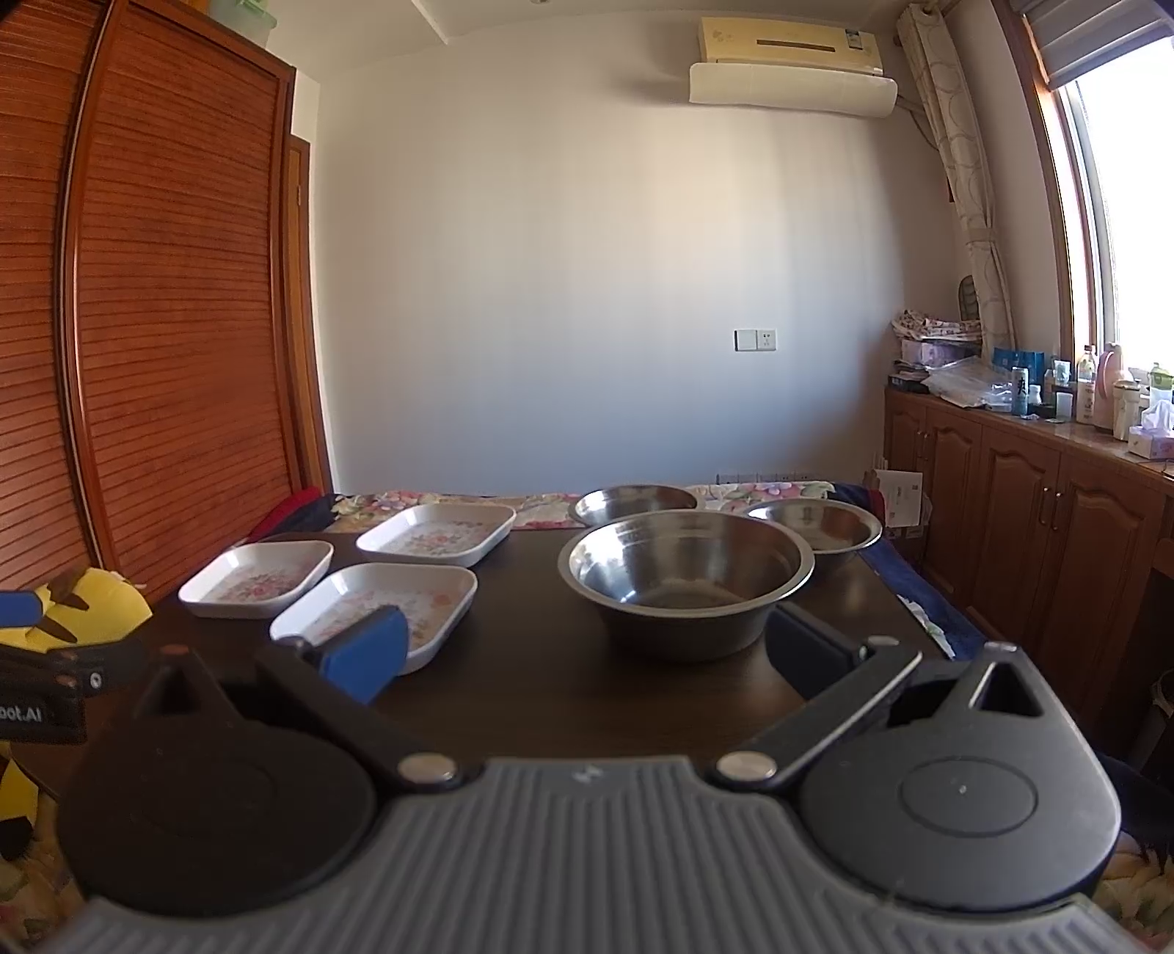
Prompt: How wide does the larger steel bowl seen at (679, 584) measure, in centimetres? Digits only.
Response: 14.0

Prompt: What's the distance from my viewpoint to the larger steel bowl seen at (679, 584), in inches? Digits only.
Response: 16.3

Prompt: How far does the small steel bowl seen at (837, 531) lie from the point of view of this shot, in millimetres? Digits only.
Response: 460

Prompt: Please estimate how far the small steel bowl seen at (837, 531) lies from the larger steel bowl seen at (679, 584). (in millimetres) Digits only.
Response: 168

